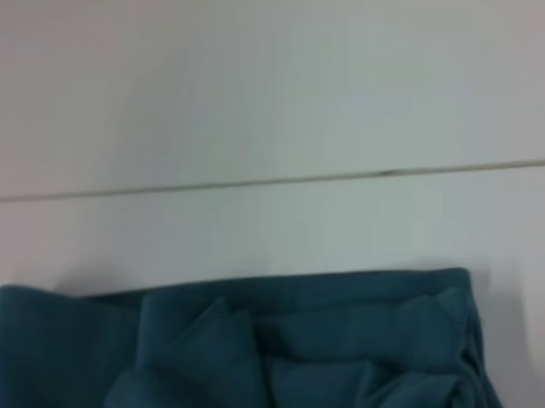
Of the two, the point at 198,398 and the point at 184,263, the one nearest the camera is the point at 198,398.
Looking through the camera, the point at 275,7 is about 419 mm away.
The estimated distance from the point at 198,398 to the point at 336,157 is 154 mm.
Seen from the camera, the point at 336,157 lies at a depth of 339 mm.
